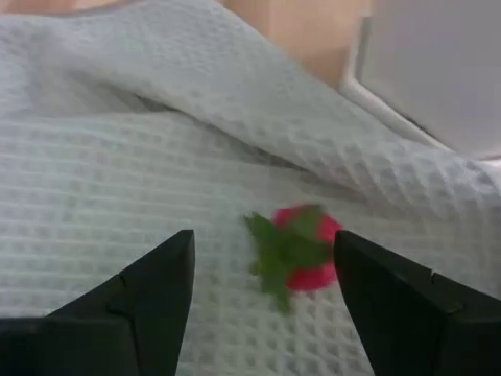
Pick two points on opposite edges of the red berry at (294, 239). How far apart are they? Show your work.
Real size ≈ 3.1 cm
Endpoints: (290, 207), (302, 290)
Size in pixels = √((302 - 290)² + (290 - 207)²) = 84 px
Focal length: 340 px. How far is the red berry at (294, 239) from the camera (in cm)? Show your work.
Depth = focal length × real size / size in pixels = 340 × 3.1 / 84 = 12.5 cm
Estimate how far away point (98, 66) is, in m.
0.167
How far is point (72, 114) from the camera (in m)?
0.169
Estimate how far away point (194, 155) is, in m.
0.156
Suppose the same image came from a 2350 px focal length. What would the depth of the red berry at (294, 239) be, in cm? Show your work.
Depth = focal length × real size / size in pixels = 2350 × 3.1 / 84 = 86.7 cm
